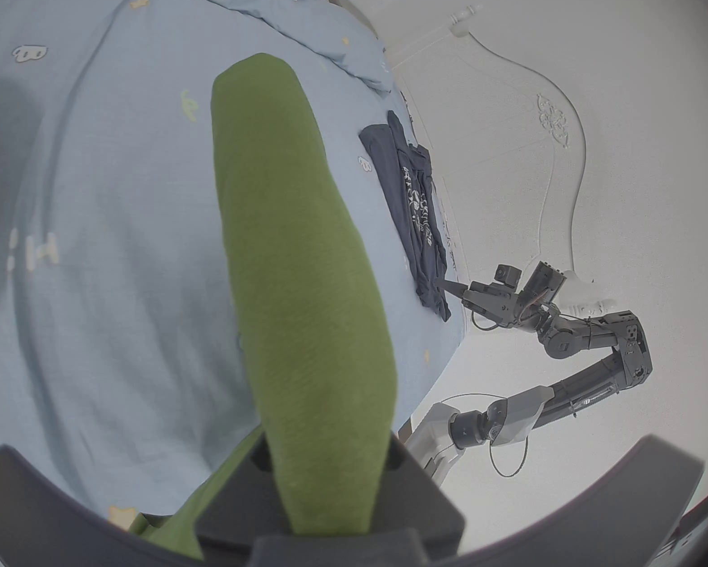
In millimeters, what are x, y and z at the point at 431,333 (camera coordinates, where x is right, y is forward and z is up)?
(208, 617, -134)

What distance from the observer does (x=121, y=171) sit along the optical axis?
0.448 feet

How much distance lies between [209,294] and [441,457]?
568 millimetres

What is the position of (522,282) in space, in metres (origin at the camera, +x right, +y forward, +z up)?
(0.647, 0.804, -0.009)

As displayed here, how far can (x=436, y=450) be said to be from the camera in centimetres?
45.4

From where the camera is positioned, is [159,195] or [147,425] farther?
[159,195]

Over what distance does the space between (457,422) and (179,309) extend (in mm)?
592

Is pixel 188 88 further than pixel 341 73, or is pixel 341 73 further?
pixel 341 73

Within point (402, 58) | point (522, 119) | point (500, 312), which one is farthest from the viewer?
point (402, 58)

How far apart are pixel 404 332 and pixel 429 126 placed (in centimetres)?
92.8

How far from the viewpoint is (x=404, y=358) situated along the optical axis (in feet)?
1.602

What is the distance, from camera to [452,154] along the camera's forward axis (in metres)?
0.864

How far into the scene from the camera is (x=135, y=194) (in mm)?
149

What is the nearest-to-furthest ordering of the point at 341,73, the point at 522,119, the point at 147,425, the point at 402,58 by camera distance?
the point at 147,425 → the point at 341,73 → the point at 522,119 → the point at 402,58

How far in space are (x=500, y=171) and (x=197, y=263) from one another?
39.67 inches

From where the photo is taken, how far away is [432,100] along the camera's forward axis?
2.814 feet

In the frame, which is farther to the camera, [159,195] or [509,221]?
[509,221]

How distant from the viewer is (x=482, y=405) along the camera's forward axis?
92.7 centimetres

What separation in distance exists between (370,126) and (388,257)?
36.2 centimetres

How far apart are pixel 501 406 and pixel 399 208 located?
51.2cm

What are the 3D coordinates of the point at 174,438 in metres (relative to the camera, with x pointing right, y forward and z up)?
(-0.155, 0.152, -0.145)

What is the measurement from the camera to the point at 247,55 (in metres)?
0.260

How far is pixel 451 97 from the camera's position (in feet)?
2.641
